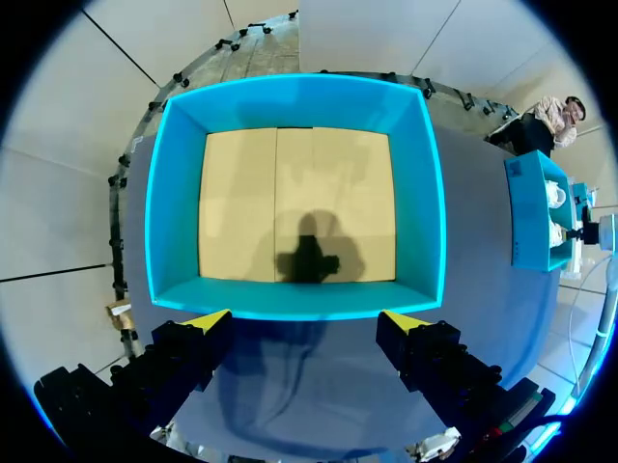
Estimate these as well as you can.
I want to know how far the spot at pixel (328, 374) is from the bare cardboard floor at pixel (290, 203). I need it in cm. approximately 34.4 centimetres
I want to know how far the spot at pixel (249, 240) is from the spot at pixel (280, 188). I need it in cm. approximately 10.3 centimetres
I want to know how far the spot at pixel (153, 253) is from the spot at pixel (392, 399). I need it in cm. approximately 57.0 centimetres
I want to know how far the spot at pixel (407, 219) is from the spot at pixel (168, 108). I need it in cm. approximately 40.8 centimetres
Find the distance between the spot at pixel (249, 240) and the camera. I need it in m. approximately 0.338 metres
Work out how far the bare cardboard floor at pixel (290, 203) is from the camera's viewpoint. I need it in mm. approximately 338 millimetres
